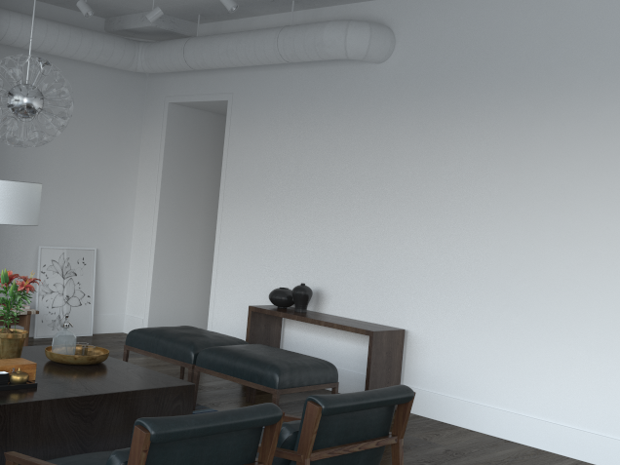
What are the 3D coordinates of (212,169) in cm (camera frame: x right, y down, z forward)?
(-106, -69, 939)

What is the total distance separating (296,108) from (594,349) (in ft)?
10.9

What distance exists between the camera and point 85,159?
28.6 ft

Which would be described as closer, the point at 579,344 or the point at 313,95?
the point at 579,344

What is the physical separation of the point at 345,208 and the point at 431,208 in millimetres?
865

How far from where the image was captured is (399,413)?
4011 millimetres

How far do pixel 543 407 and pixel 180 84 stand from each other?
4899 mm

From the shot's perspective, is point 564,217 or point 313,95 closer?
point 564,217

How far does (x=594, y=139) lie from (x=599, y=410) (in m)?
1.75

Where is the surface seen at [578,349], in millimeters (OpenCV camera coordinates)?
(1760, 765, 5689)

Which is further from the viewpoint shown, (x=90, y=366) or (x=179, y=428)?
(x=90, y=366)

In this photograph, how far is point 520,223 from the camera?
602 centimetres

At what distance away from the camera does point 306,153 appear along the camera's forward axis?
748 centimetres

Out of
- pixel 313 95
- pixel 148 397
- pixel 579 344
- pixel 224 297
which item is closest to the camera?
pixel 148 397

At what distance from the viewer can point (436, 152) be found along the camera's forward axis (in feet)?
21.4

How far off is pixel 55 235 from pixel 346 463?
18.1 feet

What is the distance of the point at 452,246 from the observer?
6396 millimetres

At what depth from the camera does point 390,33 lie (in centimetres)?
683

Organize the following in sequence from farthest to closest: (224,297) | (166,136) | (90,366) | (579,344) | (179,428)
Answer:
(166,136)
(224,297)
(579,344)
(90,366)
(179,428)

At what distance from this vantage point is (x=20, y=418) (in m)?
4.24

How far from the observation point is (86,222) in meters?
8.78

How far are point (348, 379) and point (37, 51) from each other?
161 inches

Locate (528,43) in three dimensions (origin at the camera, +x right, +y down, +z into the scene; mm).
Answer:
(1542, -1332, 6024)
